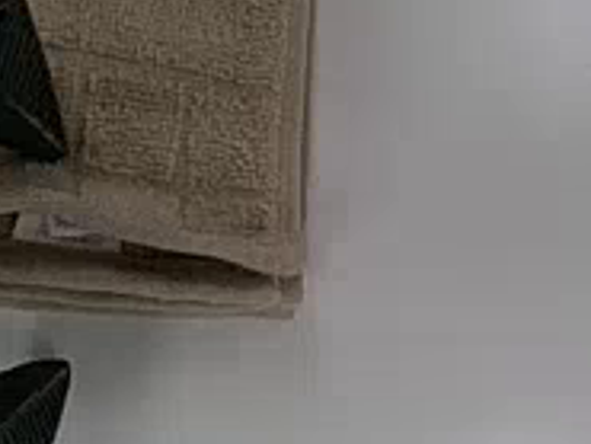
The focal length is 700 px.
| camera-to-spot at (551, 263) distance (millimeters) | 241 |
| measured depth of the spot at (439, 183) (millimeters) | 235 |
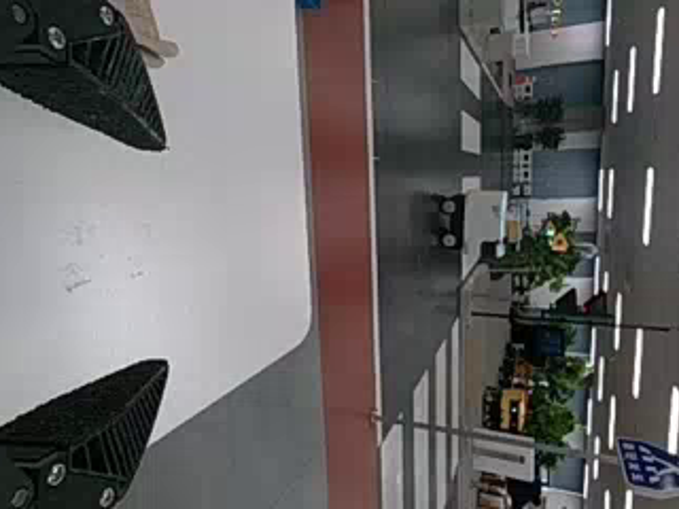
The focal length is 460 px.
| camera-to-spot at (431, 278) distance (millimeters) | 5012 |
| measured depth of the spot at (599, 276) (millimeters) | 12047 |
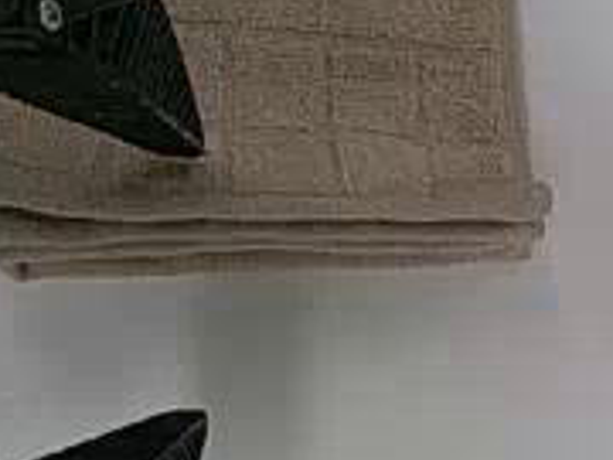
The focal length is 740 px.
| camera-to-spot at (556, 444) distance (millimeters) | 231 |
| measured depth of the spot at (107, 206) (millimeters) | 187 |
